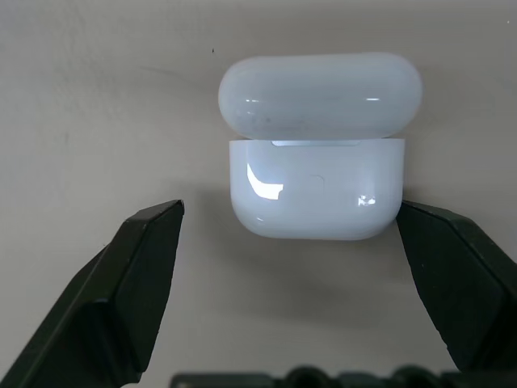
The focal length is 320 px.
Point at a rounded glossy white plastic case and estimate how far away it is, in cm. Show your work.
Position in the image: (320, 177)
Edges: (320, 56), (320, 238)
Apparent size = 238 - 56 = 182 px
Actual size ~ 4.7 cm
Depth = focal length * actual size / apparent size = 320 * 4.7 / 182 = 8.3 cm
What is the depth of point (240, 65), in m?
0.078
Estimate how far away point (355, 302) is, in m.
0.096
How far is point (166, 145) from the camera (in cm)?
10.5
